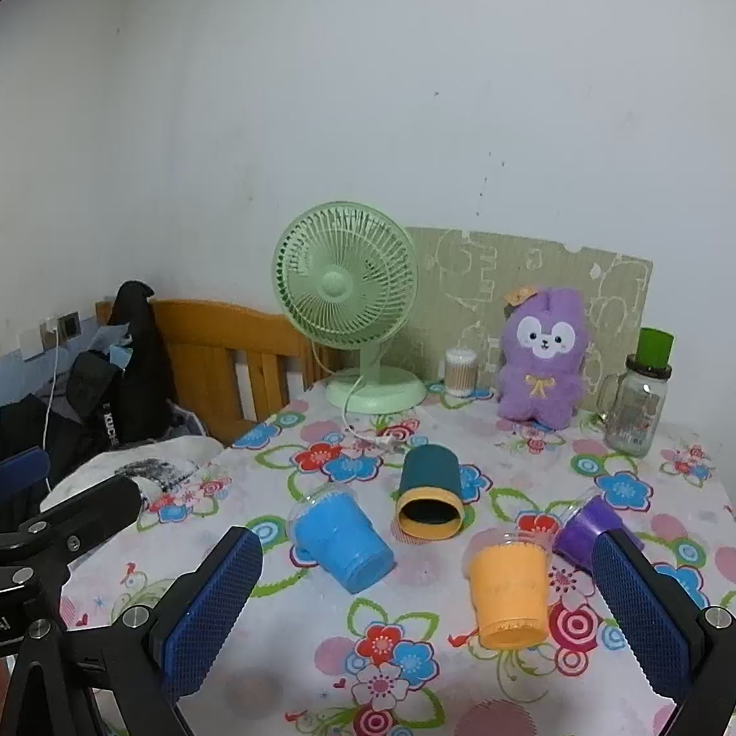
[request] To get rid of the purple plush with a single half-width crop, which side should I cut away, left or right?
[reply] Right
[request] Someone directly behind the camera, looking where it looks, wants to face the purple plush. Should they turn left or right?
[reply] Right
